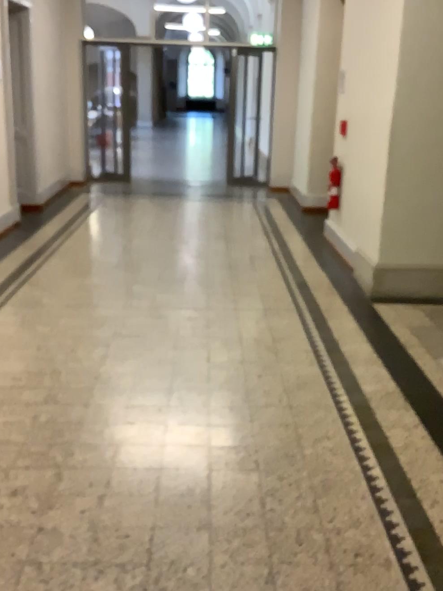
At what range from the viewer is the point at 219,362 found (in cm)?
412

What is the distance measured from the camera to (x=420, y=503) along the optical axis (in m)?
2.75

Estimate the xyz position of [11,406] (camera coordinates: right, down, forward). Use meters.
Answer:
(-1.01, 0.53, 3.49)

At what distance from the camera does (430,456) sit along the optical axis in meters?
3.11

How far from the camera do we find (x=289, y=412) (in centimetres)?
351

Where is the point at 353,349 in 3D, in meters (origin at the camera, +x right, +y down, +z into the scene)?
(0.80, 0.33, 4.35)

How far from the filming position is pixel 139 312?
16.2ft

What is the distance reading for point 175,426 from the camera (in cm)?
335

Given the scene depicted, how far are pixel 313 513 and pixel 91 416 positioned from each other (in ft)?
4.01

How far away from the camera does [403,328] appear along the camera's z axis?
15.7 feet

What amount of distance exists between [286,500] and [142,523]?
22.2 inches

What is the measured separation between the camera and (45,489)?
279 cm

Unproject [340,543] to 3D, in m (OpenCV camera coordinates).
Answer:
(0.41, 0.86, 2.51)

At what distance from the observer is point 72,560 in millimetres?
2385
